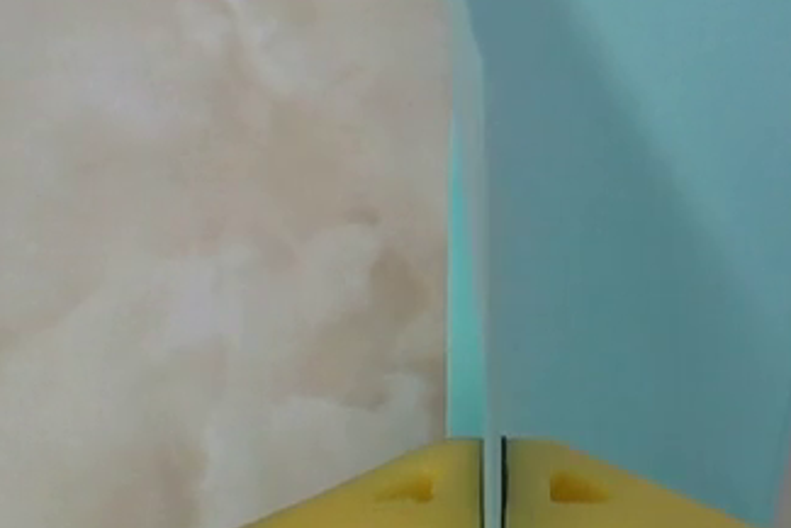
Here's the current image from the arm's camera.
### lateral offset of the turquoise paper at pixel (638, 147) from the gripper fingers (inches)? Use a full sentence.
The left/right displacement of the turquoise paper at pixel (638, 147) relative to the tool tip is 0.9 in right.

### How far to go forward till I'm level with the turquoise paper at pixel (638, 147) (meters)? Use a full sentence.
In the pointing direction, the distance still to close between the jaws and the turquoise paper at pixel (638, 147) is 0.061 m.

